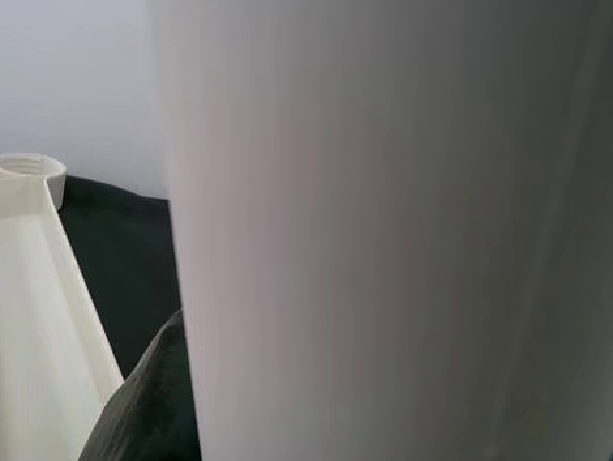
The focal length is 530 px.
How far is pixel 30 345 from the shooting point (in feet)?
0.979

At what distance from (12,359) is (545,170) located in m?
0.309

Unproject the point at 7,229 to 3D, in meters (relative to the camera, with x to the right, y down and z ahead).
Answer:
(-0.249, -0.001, 0.432)

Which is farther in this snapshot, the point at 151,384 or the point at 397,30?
the point at 151,384

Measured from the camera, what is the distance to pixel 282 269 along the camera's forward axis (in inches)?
1.97

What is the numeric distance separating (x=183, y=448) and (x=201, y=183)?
3.1 cm

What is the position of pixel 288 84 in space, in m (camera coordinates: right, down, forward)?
(-0.002, -0.012, 0.045)

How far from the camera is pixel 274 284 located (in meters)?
0.051

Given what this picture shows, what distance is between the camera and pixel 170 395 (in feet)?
0.206

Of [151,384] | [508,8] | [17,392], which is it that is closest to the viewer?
[508,8]

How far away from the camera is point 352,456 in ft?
0.181

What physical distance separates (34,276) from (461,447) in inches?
14.83

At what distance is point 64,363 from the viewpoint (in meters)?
0.293

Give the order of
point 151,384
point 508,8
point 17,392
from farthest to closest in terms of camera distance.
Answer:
point 17,392
point 151,384
point 508,8

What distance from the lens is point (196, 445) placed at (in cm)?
6.1

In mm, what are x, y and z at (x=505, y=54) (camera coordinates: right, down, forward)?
(15, -14, 41)

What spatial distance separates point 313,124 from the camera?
0.147 ft

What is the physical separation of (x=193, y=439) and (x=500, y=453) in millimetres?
34

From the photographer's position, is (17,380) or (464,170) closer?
(464,170)

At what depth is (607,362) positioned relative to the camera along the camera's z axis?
0.180 feet

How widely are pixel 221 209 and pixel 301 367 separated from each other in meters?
0.018
